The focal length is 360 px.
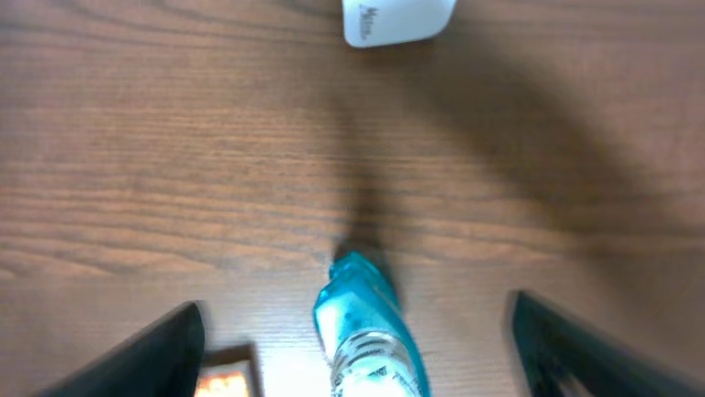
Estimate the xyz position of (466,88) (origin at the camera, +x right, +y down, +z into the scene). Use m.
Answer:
(0.102, -0.093, 0.308)

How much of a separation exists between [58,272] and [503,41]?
0.418 m

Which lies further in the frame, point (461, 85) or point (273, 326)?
point (461, 85)

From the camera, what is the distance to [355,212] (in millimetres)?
294

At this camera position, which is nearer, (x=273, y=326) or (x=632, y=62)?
(x=273, y=326)

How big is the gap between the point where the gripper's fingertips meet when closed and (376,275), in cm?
18.3

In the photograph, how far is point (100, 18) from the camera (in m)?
0.302

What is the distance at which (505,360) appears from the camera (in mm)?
87

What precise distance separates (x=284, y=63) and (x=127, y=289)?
0.224 metres

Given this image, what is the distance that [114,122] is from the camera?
29.3 cm

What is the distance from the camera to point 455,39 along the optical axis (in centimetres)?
31.3

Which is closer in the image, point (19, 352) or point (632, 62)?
point (19, 352)

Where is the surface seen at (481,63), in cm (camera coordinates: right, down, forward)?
(11.6, -11.7, 31.1)

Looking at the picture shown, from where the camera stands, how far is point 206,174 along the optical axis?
0.958 ft

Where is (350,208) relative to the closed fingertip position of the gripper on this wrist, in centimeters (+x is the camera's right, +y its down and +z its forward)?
(0.2, -2.5, 19.9)

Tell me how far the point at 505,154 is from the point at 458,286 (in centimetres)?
11.8

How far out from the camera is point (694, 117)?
1.033 ft

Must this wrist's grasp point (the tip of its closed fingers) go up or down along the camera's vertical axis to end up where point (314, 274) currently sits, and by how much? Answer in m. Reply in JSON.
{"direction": "down", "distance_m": 0.027}

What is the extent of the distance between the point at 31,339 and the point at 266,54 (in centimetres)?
29.1

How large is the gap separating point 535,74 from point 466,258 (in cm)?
17.4

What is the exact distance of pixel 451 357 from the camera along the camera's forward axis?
0.935 ft

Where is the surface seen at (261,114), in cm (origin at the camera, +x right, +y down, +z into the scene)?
(-7.3, -6.9, 29.9)

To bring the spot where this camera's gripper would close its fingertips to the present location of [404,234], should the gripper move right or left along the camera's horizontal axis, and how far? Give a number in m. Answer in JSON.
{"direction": "right", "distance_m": 0.046}

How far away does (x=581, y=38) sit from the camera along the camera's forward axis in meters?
0.318

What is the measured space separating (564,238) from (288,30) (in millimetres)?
295
